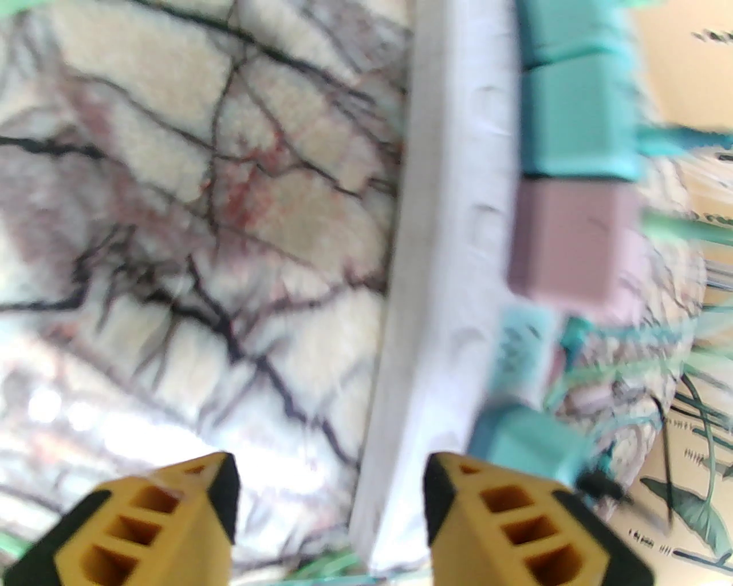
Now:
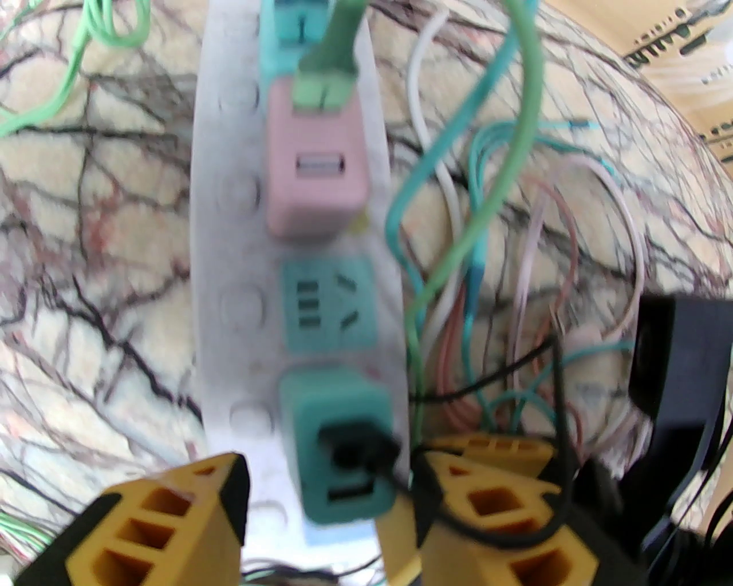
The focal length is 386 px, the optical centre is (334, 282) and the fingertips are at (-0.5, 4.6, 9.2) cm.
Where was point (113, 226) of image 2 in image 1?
[269, 198]
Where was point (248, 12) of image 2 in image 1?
[504, 4]
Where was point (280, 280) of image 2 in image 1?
[496, 327]
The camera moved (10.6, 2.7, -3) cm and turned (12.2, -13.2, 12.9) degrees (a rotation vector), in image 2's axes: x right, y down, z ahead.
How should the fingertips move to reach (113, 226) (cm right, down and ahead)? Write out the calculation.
In image 1: (269, 198)
Lens distortion: too large to triangulate
Depth ≈ 15.3 cm
Right of the camera ≈ -10.1 cm
Down from the camera ≈ -2.5 cm
From the fingertips = (right, down, depth) - fingertips = (-10.1, -2.5, 15.3) - (-0.5, 4.6, 9.2) = (-9.6, -7.1, 6.1) cm
If I closed now, would that point be between the fingertips? no
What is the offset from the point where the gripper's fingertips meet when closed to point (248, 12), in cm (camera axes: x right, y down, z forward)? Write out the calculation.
In image 1: (504, 4)
Lens distortion: too large to triangulate
Depth ≈ 14.2 cm
Right of the camera ≈ -4.0 cm
Down from the camera ≈ -12.7 cm
From the fingertips = (right, down, depth) - fingertips = (-4.0, -12.7, 14.2) - (-0.5, 4.6, 9.2) = (-3.5, -17.3, 5.0) cm
If I closed now, would that point be between the fingertips? no
